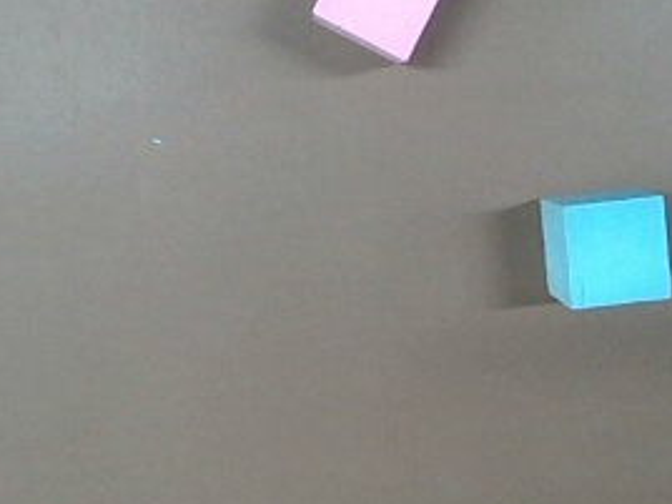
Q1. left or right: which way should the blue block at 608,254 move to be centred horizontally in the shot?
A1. left

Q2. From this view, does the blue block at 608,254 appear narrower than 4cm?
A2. no

